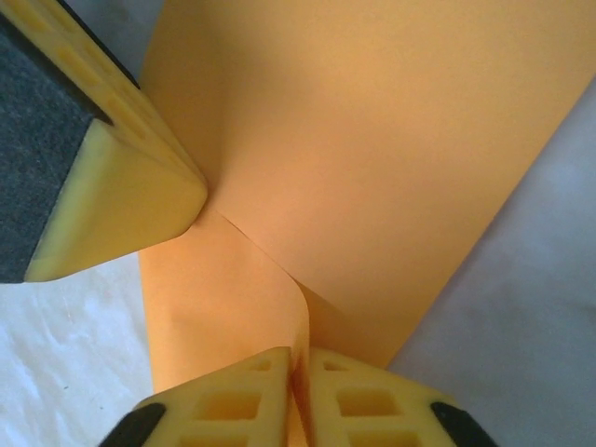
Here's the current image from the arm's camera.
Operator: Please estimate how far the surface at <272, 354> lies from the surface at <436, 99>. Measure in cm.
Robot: 6.7 centimeters
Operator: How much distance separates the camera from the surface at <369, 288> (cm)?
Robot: 8.7 centimeters
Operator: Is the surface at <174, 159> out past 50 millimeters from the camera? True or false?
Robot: true
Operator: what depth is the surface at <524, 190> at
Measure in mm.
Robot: 74 millimeters
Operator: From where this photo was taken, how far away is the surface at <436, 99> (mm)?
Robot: 79 millimeters
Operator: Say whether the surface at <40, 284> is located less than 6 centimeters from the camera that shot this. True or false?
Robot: false
